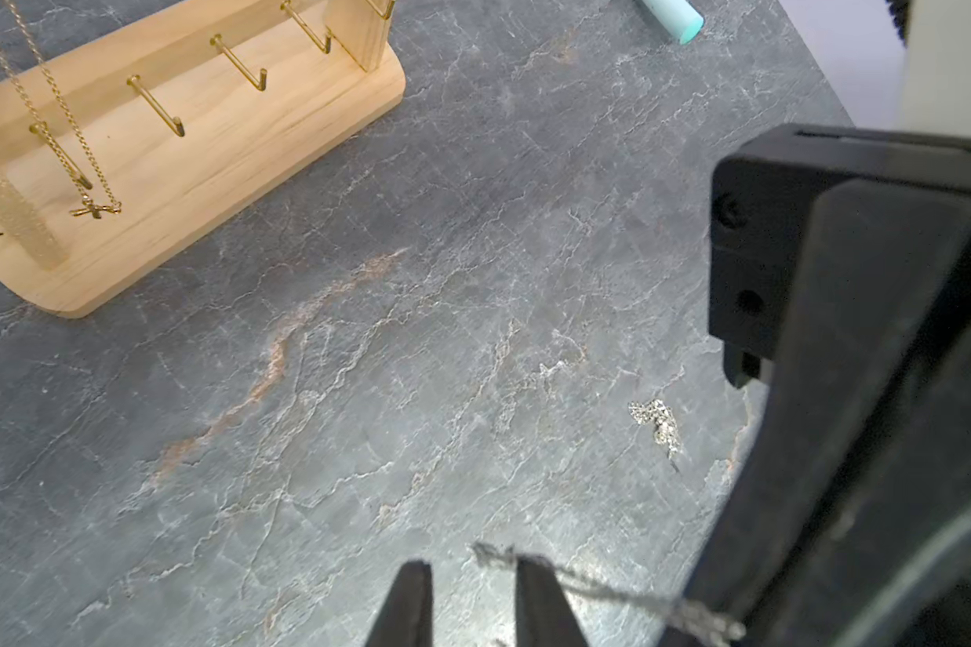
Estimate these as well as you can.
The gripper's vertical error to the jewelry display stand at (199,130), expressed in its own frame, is 2.7cm up.
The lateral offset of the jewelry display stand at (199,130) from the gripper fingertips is 15.0cm left.
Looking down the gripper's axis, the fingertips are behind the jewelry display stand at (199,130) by 24.5cm.
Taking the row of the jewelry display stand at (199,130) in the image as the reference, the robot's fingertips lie below it.
